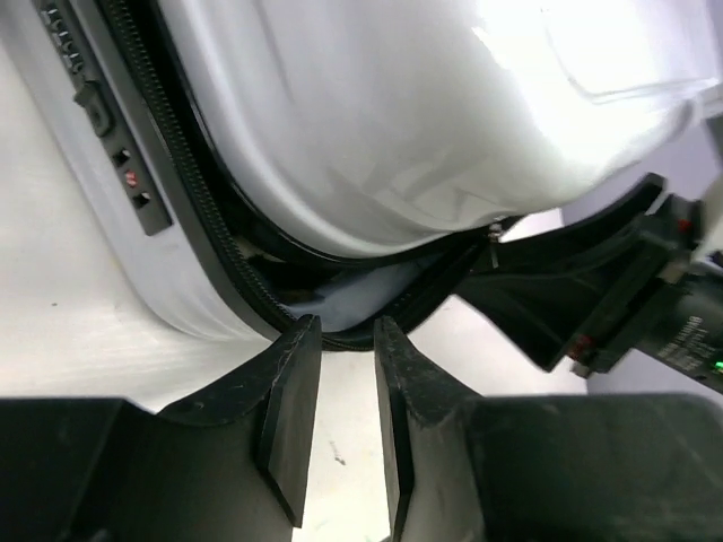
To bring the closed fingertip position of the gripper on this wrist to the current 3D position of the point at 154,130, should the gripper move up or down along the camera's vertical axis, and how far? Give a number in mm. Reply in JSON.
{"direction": "up", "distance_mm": 63}

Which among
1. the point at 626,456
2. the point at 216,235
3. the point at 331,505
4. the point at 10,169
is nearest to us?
the point at 626,456

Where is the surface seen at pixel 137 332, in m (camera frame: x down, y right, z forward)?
(0.028, -0.116, 0.225)

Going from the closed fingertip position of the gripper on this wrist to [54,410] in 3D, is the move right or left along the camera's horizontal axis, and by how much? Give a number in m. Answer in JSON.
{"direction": "left", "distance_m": 0.018}

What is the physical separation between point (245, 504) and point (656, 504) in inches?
2.14

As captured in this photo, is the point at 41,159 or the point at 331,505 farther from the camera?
the point at 331,505

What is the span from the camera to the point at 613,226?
0.237 meters

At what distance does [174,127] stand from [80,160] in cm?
9.3

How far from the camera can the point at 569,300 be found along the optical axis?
23.2 centimetres

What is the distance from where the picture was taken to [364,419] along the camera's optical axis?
13.14 inches

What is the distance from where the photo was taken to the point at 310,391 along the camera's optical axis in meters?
0.129

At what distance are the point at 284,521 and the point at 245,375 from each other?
1.22 inches

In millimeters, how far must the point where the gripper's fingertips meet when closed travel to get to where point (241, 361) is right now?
139

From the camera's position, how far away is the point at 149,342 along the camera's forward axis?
22.9 centimetres

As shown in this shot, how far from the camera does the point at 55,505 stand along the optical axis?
1.18 inches

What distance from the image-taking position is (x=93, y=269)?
0.702 feet

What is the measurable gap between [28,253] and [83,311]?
1.33 inches

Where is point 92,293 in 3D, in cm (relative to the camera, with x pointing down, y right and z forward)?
(0.8, -13.2, 21.2)

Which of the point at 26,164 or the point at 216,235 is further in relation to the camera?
the point at 26,164

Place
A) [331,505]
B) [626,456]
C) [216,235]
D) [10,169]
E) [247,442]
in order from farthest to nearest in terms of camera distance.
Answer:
[331,505] → [10,169] → [216,235] → [247,442] → [626,456]

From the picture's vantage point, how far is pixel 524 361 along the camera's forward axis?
0.540 metres

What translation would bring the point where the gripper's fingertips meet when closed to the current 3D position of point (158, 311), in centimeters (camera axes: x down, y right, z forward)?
(0.1, -9.7, 6.9)

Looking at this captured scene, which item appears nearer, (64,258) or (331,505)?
(64,258)

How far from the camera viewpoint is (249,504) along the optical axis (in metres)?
0.066

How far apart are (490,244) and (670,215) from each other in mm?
89

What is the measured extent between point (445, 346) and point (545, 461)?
0.401 metres

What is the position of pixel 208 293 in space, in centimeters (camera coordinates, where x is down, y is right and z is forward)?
(0.6, -6.1, 17.3)
